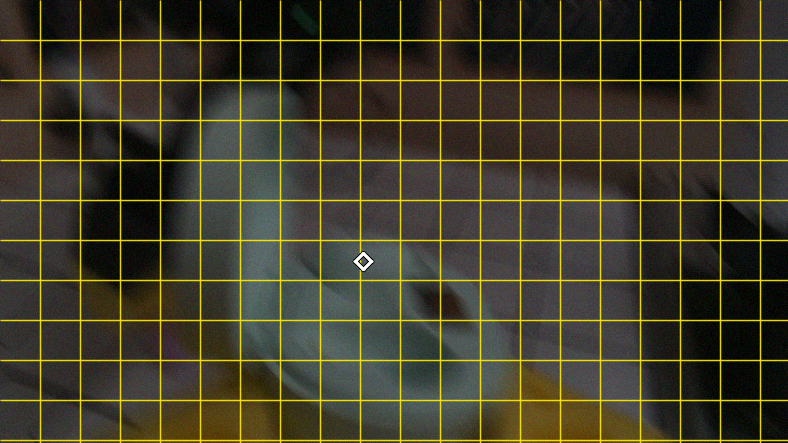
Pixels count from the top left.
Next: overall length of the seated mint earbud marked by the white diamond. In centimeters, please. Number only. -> 2.1
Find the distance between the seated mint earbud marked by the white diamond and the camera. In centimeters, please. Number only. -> 10.0
